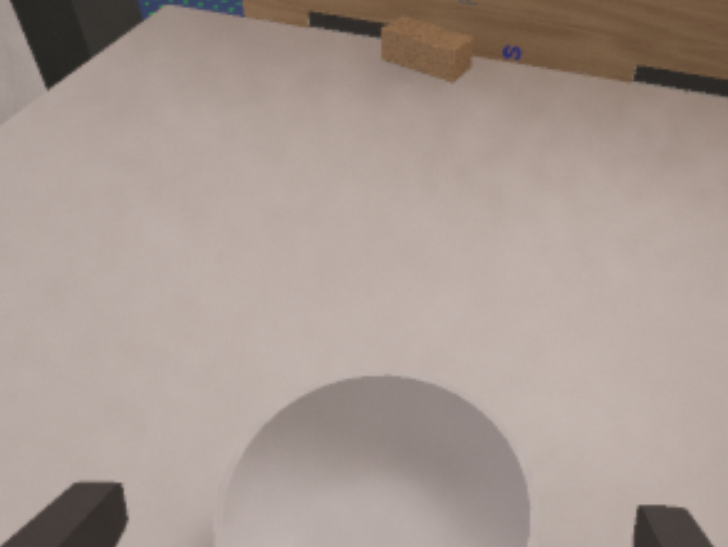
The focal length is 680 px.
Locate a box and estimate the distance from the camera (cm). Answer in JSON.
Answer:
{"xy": [427, 48], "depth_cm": 47.9}

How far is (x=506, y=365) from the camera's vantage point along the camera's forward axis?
30.5 cm

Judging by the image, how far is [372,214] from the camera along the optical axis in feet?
1.259

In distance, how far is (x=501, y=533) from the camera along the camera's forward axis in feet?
0.769

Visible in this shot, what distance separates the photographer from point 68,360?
31.8 centimetres

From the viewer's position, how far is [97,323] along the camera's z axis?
33.4cm

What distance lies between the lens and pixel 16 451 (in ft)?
0.937

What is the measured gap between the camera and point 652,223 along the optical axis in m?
0.369

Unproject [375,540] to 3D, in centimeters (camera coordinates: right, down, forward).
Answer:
(0.5, 9.8, 24.6)

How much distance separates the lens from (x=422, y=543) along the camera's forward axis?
24.5cm

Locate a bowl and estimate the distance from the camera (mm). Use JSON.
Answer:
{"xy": [377, 523], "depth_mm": 251}
